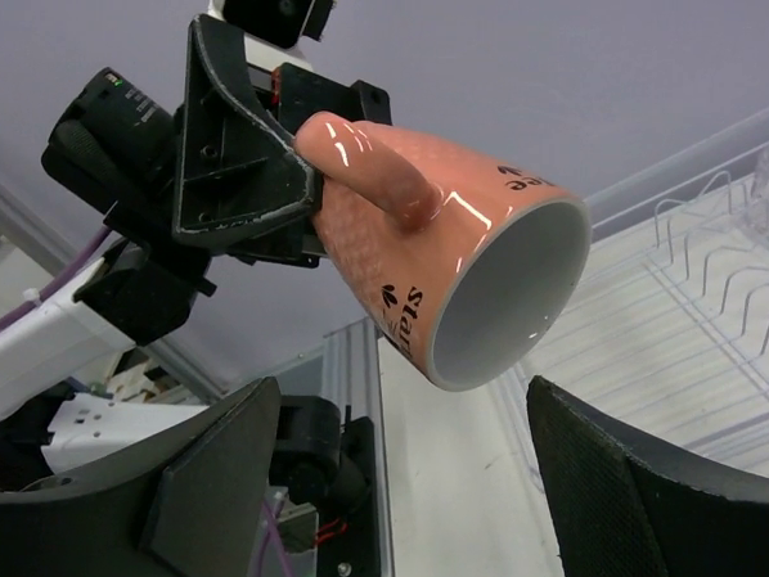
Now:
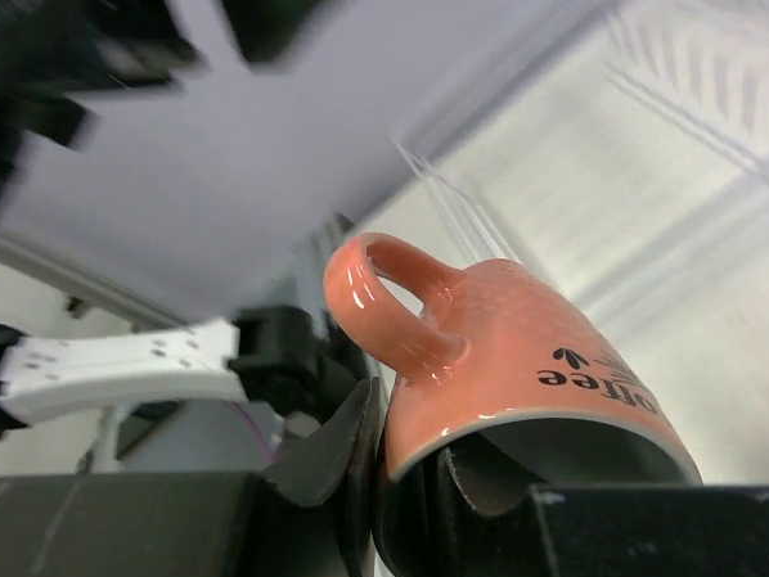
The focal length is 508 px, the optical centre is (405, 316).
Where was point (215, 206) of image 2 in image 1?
[270, 281]
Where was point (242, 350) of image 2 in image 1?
[279, 434]
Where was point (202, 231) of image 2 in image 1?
[250, 300]
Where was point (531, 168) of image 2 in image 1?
[563, 326]
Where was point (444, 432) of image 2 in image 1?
moved
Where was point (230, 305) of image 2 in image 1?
[252, 369]
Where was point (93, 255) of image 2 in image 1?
hidden
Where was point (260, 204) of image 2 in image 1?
[310, 289]
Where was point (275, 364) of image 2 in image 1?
[304, 451]
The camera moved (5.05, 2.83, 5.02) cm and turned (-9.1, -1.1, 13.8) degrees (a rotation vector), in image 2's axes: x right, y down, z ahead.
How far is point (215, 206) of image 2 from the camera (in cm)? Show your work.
In image 1: (270, 281)
Lens distortion: small
With the camera's turn undone = (270, 281) rotated by (9.1, 1.1, -13.8) degrees = (264, 232)
Disparity in x = 264 - 215 = 49 px
Pixels from centre = 264 - 405 = -141 px
Depth = (focal length · move right - pixels from centre · move ahead) / disparity = (508 · 5.05 - (-141) · 5.02) / 49 = (2565.4 - (-707.82)) / 49 = 3273.22 / 49 = 66.8 cm
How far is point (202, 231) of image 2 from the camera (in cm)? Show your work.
In image 1: (250, 300)
Lens distortion: small
With the camera's turn undone = (250, 300) rotated by (9.1, 1.1, -13.8) degrees = (250, 256)
Disparity in x = 250 - 202 = 48 px
Pixels from centre = 250 - 405 = -155 px
Depth = (focal length · move right - pixels from centre · move ahead) / disparity = (508 · 5.05 - (-155) · 5.02) / 48 = (2565.4 - (-778.1)) / 48 = 3343.5 / 48 = 69.7 cm
